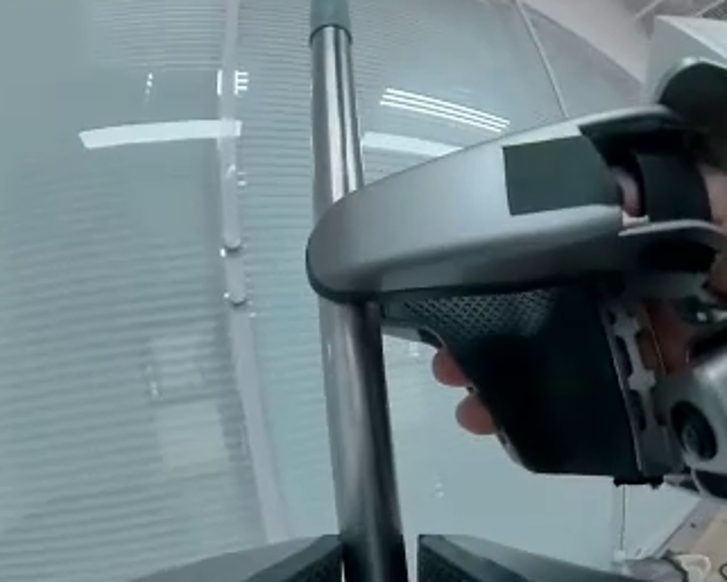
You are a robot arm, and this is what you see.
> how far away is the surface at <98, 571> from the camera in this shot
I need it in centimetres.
39.2 cm.
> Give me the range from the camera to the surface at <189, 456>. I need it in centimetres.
51.1 cm.
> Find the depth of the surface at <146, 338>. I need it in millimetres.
537 mm.
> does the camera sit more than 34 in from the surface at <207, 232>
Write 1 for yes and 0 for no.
0
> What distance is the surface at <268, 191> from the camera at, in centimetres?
67.2 cm.
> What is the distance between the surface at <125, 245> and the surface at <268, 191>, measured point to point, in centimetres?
28.1 cm.
